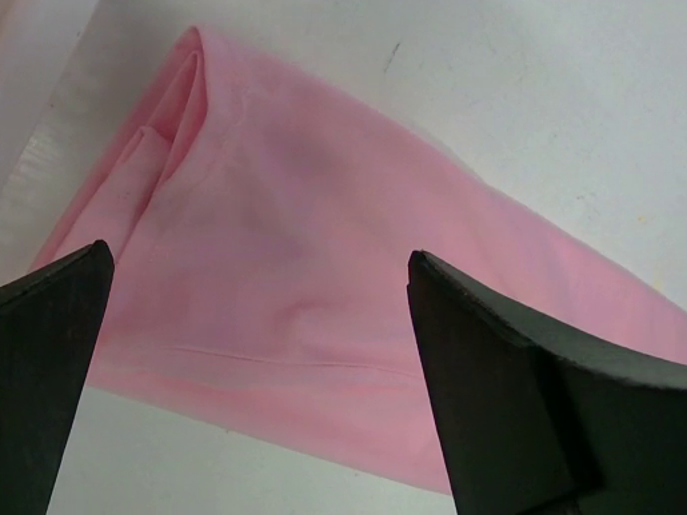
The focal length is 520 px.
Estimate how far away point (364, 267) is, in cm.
28.1
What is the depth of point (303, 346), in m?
0.289
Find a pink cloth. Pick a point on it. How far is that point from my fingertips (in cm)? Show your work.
Where the fingertips would meet: at (257, 260), depth: about 14.9 cm
Pink cloth: at (260, 207), depth: about 24.9 cm
Forward = object depth - fingertip depth = 24.9 - 14.9 = 10.0 cm
Right of the fingertips: about -0.2 cm
Down from the fingertips: about -1.3 cm
Straight-line distance = sqrt(forward^2 + right^2 + down^2) = sqrt(10.0^2 + (-0.2)^2 + (-1.3)^2) = 10.1 cm
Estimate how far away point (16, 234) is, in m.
0.219
